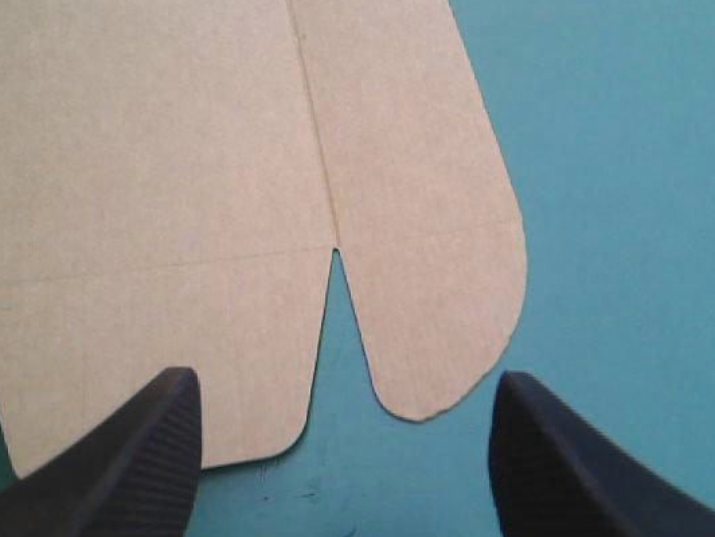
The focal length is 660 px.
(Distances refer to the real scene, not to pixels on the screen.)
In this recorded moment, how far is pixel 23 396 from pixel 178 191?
12.2cm

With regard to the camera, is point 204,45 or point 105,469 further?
point 204,45

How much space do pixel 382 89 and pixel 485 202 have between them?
3.70 inches

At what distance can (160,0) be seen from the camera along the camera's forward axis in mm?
407

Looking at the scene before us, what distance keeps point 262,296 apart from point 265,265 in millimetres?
17

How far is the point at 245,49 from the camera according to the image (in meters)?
0.397

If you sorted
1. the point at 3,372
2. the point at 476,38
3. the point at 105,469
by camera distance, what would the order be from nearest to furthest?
the point at 105,469
the point at 3,372
the point at 476,38

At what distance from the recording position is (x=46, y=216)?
0.332m

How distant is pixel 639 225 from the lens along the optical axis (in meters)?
0.351

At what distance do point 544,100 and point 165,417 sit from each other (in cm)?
33.8

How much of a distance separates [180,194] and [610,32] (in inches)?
10.84

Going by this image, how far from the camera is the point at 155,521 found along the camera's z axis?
0.098 m

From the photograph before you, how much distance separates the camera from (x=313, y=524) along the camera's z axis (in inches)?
11.39

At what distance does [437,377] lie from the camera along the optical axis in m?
0.314

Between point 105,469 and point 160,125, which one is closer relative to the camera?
point 105,469

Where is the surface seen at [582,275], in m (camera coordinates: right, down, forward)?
(0.113, 0.003, 0.339)

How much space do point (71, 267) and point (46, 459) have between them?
0.298ft

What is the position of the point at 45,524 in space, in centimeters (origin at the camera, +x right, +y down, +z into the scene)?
(-3.3, 2.7, 7.1)

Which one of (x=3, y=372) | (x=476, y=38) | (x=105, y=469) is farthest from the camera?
(x=476, y=38)

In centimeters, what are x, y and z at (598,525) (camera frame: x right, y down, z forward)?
(2.8, 3.0, 7.9)

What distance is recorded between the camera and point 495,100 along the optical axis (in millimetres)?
385

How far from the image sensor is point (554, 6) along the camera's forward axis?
417mm
